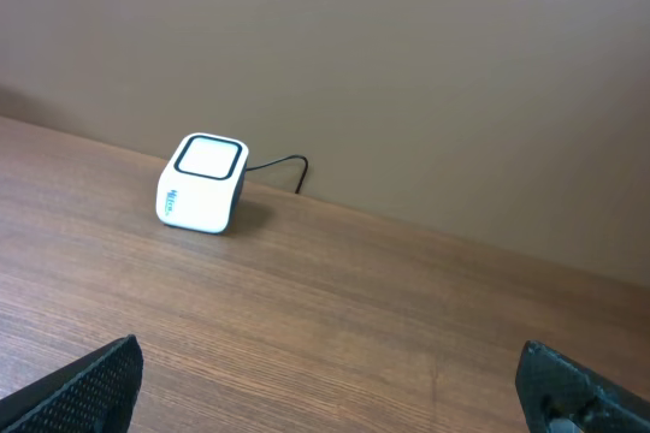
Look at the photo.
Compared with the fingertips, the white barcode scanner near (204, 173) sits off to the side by 0.15 m left.
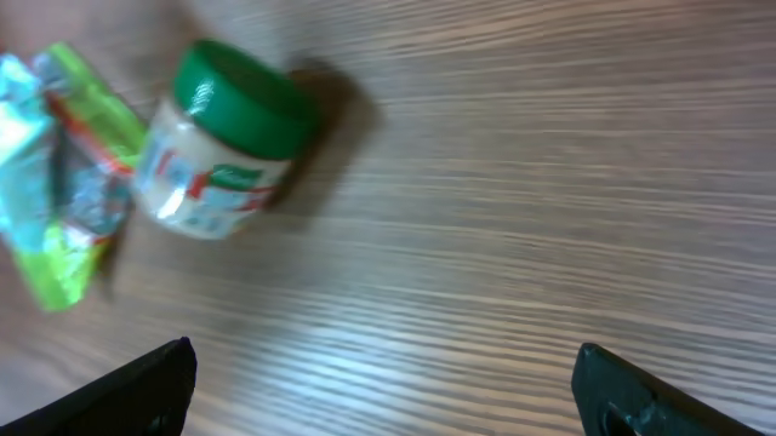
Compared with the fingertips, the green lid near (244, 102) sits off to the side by 0.06 m left.
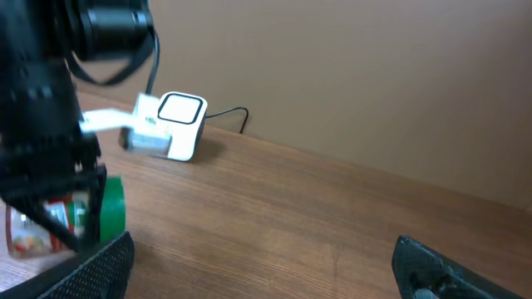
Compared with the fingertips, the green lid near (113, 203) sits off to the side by 0.14 m left.
